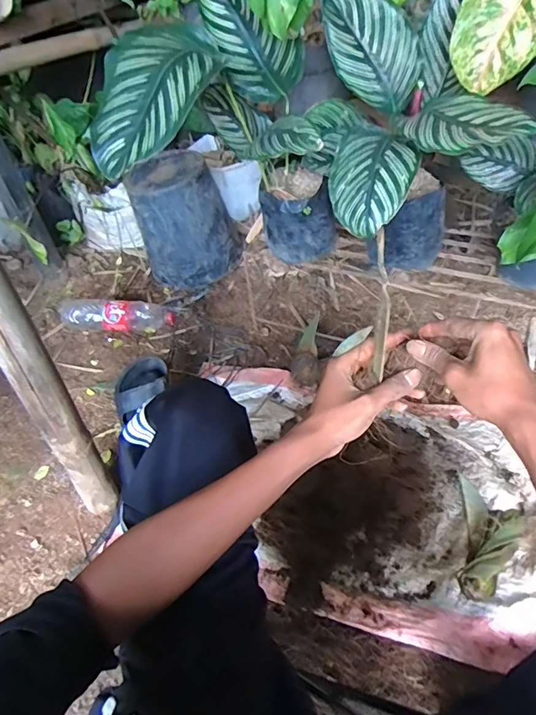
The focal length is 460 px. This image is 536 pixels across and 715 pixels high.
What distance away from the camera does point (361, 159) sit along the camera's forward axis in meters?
0.743

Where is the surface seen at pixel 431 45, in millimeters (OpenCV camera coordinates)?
(260, -496, 734)

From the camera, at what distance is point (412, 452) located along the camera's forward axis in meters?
0.954

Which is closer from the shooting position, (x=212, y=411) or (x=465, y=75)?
(x=212, y=411)

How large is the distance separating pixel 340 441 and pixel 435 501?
538 millimetres

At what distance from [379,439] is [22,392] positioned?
0.677 metres

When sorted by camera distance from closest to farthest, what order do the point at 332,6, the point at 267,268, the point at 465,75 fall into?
the point at 465,75 → the point at 332,6 → the point at 267,268

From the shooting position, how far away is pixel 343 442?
46.3cm

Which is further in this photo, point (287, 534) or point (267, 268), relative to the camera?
point (267, 268)

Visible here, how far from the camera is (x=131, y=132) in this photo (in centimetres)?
70.2

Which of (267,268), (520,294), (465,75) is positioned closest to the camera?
(465,75)

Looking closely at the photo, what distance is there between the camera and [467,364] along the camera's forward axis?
0.413m

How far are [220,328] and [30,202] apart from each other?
2.324ft

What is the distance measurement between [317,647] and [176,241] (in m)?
1.088

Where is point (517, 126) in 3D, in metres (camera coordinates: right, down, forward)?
(0.318, -0.296, 0.590)

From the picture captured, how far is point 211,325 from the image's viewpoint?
134.2cm

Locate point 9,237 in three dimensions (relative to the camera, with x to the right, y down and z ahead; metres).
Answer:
(-0.974, -0.452, 1.741)

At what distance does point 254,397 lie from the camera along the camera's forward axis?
1.110 metres

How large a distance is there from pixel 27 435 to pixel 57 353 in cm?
31.6

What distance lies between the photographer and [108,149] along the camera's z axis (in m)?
0.710

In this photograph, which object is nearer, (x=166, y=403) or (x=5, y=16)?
(x=166, y=403)

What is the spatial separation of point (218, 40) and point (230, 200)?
0.912m

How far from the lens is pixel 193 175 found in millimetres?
1292
